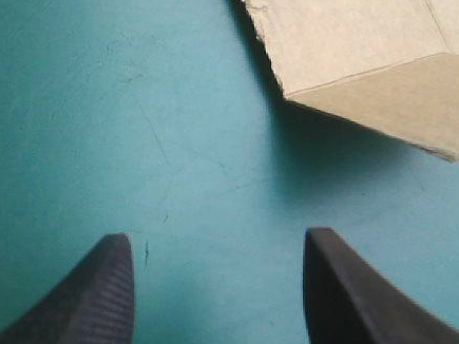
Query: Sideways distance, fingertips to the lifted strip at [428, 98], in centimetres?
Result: 8.0 cm to the right
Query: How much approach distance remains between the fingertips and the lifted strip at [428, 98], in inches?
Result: 3.5 in
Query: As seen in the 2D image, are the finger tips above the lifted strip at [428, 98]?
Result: no
